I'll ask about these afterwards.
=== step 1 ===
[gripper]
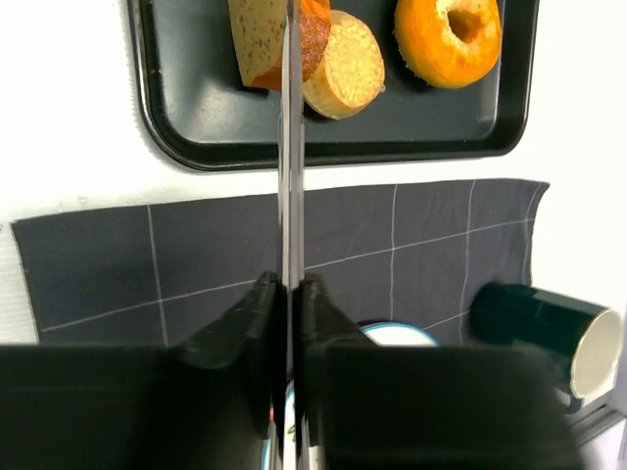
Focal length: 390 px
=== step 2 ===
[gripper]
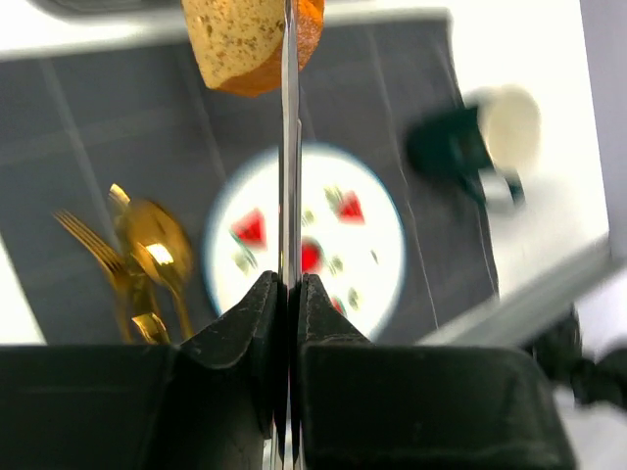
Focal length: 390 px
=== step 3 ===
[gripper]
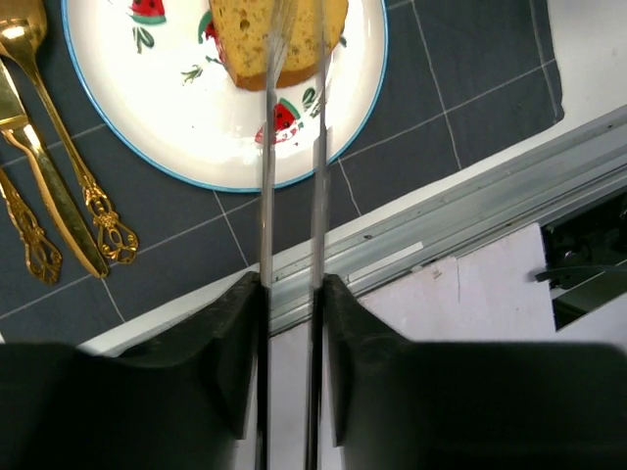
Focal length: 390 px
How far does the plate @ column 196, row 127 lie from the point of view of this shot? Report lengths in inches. Around 10.3 in.
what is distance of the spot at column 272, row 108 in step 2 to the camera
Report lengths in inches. Around 13.9 in.
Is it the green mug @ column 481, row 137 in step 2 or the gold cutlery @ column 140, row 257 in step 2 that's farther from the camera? The green mug.
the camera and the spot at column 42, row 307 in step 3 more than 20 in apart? No.
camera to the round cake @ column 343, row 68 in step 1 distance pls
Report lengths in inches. Around 9.6 in.
